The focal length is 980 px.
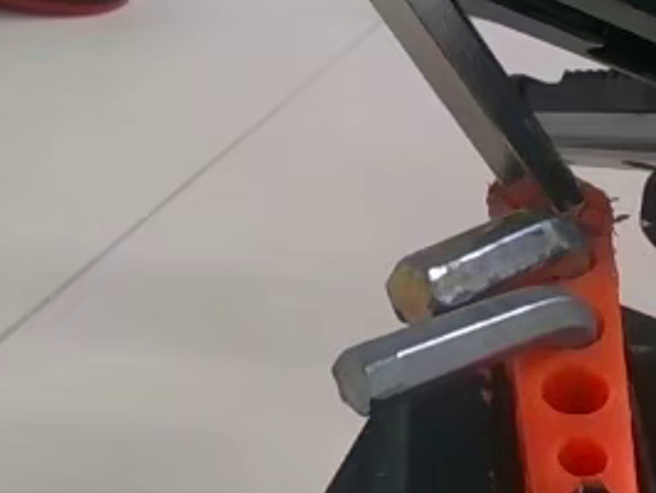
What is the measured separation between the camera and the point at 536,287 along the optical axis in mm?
75

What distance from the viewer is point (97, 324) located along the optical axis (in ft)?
0.941

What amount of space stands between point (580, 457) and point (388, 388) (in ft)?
0.047

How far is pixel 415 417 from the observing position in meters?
0.071

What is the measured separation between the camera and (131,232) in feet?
1.098

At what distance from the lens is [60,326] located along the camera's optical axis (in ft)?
0.931

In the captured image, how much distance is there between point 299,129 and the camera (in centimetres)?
42.7

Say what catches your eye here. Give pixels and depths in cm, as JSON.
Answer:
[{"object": "hex key holder", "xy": [575, 383], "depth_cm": 7.1}]

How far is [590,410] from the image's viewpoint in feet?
0.233

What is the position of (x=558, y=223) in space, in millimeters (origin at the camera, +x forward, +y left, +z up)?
(77, -19, 2)

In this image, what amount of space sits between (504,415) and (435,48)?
2.8 cm

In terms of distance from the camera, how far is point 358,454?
2.86 inches

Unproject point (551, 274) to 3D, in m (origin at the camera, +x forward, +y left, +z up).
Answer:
(0.076, -0.018, -0.002)
